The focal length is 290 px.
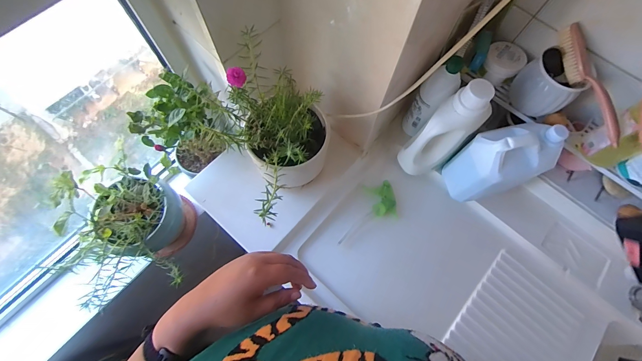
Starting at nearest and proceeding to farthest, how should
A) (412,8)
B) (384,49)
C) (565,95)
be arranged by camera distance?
1. (412,8)
2. (384,49)
3. (565,95)

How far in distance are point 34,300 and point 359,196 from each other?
2.828 ft

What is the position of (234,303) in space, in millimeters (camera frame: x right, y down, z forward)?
(-100, 141, 337)

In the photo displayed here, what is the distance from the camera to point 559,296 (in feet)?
2.149

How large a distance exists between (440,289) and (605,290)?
36.4 cm

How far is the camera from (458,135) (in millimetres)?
566

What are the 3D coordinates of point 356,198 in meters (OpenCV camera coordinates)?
(0.084, 0.042, 0.687)

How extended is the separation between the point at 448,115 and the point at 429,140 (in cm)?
6.6

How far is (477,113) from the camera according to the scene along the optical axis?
0.521m

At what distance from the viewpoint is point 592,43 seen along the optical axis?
53.3 centimetres

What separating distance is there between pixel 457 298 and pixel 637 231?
411 millimetres

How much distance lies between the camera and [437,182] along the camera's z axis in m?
0.721

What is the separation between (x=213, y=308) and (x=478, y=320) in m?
0.563

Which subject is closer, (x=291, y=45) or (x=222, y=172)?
(x=291, y=45)

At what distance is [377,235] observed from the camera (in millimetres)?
668

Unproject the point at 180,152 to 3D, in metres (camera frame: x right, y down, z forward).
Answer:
(-0.377, -0.074, 0.784)

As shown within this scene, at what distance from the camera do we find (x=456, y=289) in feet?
2.098

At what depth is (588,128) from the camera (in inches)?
23.99

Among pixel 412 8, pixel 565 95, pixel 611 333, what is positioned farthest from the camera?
pixel 611 333

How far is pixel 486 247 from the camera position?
2.194 ft

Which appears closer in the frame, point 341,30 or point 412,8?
point 412,8

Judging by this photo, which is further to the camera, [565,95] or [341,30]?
[565,95]

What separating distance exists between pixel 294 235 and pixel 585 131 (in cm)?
65.0
